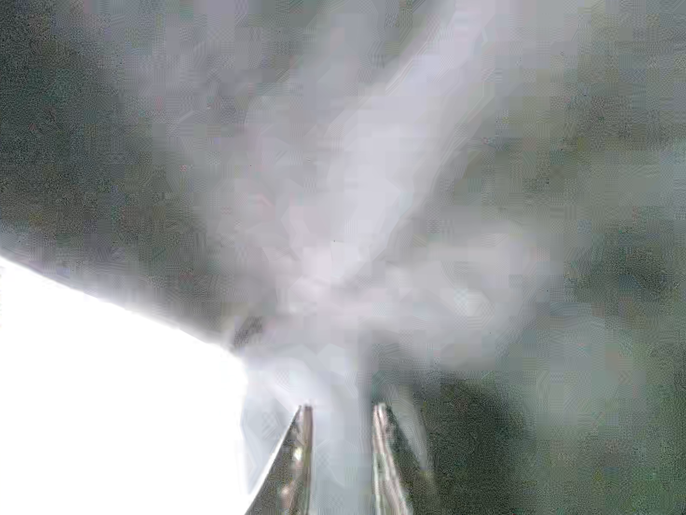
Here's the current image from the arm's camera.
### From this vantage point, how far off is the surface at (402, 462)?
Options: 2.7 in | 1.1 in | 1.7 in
2.7 in

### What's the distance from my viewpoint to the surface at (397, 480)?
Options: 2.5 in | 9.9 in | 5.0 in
2.5 in

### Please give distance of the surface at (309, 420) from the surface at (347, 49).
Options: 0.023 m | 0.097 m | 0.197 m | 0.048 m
0.097 m

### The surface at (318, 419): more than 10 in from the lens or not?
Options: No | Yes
No

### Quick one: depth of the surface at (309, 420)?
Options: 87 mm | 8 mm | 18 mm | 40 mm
87 mm

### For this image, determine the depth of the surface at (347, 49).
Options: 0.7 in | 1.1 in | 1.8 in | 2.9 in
2.9 in

